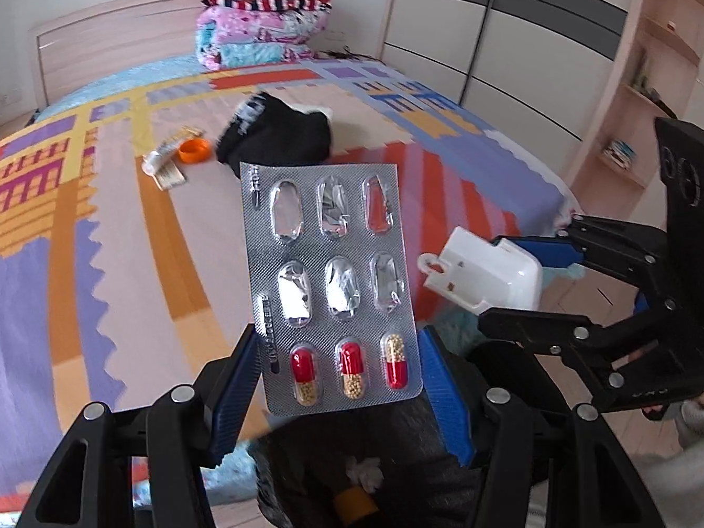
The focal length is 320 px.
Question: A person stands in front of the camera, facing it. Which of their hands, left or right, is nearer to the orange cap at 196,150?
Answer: right

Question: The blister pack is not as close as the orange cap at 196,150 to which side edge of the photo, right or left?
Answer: left

